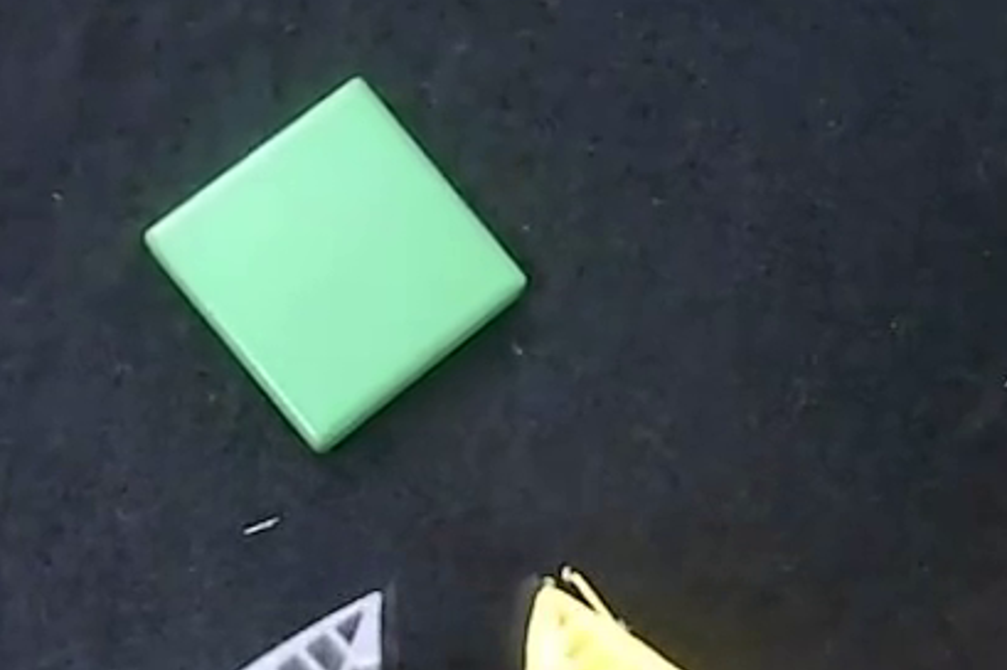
Mirror this picture across its vertical midline: is the green square now left or right of centre?
Answer:
Right.
To turn away from the green square, should the wrist camera pan right or left?
Answer:
Right.
